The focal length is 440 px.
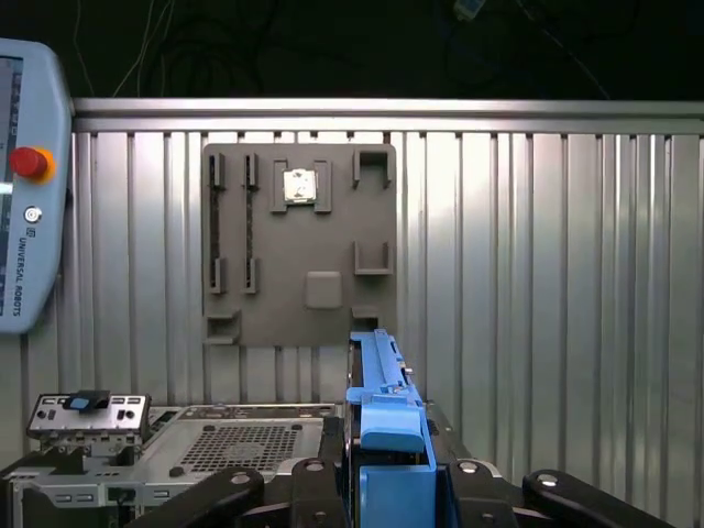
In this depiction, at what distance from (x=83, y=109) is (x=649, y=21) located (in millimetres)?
1597

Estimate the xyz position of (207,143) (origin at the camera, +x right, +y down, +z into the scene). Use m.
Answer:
(-0.159, -0.139, 0.477)

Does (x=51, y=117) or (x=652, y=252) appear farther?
(x=652, y=252)

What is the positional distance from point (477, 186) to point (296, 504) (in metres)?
0.444

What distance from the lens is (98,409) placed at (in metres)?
0.346

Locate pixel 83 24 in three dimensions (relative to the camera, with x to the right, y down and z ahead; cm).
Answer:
(-80.6, -73.5, 128.8)

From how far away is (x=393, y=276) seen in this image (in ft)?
1.561

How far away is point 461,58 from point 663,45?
0.634 metres

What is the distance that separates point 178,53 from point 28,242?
108.0cm

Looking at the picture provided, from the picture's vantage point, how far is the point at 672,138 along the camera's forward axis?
0.490 m

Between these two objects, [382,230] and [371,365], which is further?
[382,230]

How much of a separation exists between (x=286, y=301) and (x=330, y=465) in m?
0.368

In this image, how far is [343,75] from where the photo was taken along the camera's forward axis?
1.307 meters

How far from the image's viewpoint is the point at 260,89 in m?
1.302

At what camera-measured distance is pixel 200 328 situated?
18.78 inches

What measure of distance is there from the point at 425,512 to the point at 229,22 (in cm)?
148.1

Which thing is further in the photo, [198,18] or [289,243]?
[198,18]

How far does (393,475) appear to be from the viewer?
0.366 ft

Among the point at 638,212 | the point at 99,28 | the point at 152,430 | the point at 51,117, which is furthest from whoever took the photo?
the point at 99,28

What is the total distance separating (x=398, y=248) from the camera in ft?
1.586

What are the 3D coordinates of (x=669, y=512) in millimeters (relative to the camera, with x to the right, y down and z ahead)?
(366, 280, 498)

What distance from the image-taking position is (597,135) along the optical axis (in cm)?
48.8

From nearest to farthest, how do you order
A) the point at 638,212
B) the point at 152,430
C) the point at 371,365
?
the point at 371,365 → the point at 152,430 → the point at 638,212
